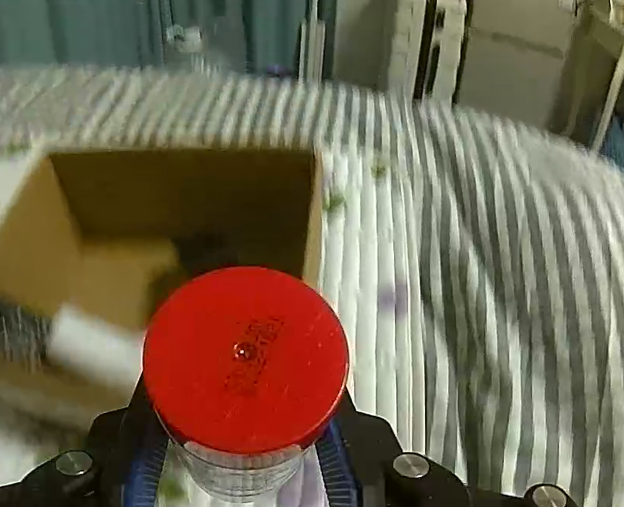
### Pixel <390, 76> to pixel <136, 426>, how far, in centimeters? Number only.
178.2

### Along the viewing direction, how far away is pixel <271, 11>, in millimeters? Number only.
2010

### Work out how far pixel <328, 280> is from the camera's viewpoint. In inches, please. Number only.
14.9

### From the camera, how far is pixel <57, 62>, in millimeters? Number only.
1427

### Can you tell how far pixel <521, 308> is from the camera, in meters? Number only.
0.319

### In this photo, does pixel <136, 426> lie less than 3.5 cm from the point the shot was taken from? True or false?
False.

